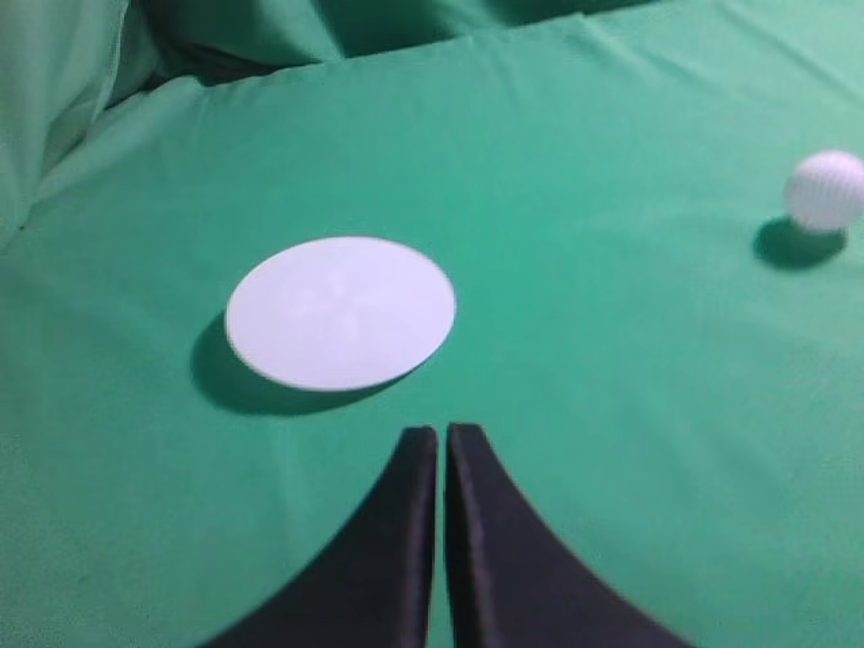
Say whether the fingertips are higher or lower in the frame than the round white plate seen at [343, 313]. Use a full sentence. In the frame, the fingertips appear lower than the round white plate seen at [343, 313].
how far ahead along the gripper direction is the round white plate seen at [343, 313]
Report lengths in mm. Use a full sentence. In the gripper's forward direction, the gap from the tips to the round white plate seen at [343, 313] measures 218mm.
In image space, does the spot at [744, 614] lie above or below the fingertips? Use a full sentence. The spot at [744, 614] appears below the fingertips in the picture.
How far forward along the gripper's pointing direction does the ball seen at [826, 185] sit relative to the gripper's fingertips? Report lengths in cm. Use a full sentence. The forward distance from the fingertips along the tool axis to the ball seen at [826, 185] is 22.7cm.
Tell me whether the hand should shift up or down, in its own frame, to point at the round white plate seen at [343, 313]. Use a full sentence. In gripper coordinates, pointing straight at the round white plate seen at [343, 313] requires the gripper to move down.
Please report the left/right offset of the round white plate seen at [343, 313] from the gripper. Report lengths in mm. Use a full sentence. For the fingers to line up with the round white plate seen at [343, 313], the hand should shift 50mm left.
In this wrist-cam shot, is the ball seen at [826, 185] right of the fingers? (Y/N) Y.
